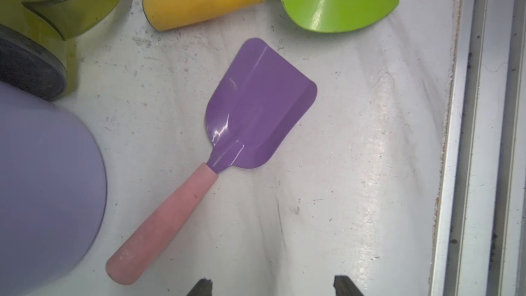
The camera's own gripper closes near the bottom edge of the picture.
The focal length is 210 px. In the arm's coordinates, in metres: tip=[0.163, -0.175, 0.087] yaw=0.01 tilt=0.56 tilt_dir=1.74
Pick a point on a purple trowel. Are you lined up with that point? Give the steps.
Purple trowel: pixel (257, 110)
Going straight down, the gripper lands at: (273, 242)
Offset right in the image ≈ -0.012 m
Offset up in the image ≈ 0.101 m
Image right, in the arm's axes = (cos(yaw), sin(yaw)) = (cos(0.01), sin(0.01)) = (1.000, 0.010)
Image up, in the arm's axes = (-sin(yaw), cos(yaw)) = (-0.010, 1.000)
Move = offset right × image right + offset up × image up = -0.012 × (1.000, 0.010) + 0.101 × (-0.010, 1.000) = (-0.013, 0.101) m
Goal = tip + move = (0.163, -0.175) + (-0.013, 0.101) = (0.150, -0.074) m
Distance to move = √((-0.013)² + 0.101²) = 0.102 m
Lined up (within 0.02 m)? 0.102 ≥ 0.02, so no
